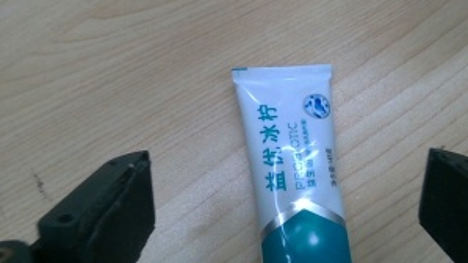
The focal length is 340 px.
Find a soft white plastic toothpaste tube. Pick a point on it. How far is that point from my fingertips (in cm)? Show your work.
Where the fingertips would meet: at (281, 171), depth ~ 11.4 cm
Soft white plastic toothpaste tube: at (282, 93), depth ~ 15.1 cm
Forward = object depth - fingertip depth = 15.1 - 11.4 = 3.7 cm
Right of the fingertips ~ 0.4 cm
Down from the fingertips ~ -3.2 cm
Straight-line distance = sqrt(forward**2 + right**2 + down**2) = sqrt(3.7**2 + 0.4**2 + (-3.2)**2) = 4.9 cm
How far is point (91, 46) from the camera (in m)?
0.175
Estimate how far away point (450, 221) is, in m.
0.086
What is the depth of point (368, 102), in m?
0.161
